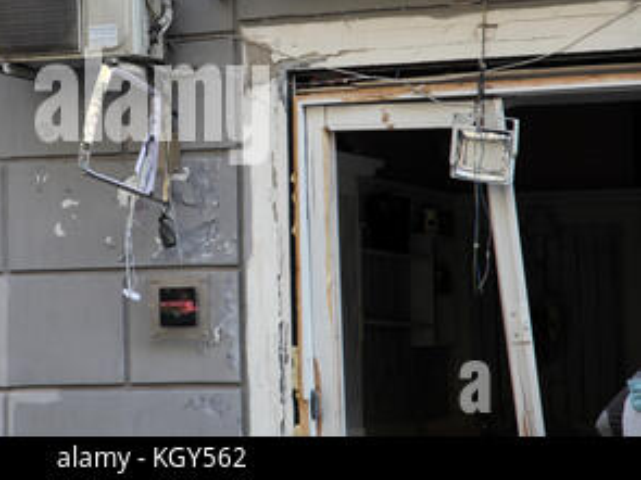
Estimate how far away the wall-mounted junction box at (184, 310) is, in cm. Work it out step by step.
Edges: (180, 273), (180, 338)
Physical span ≈ 29.6 cm
Apparent span = 338 - 273 = 65 px
Focal length ≈ 3150 px
Depth = focal length * physical span / apparent span = 3150 * 29.6 / 65 = 1434.5 cm
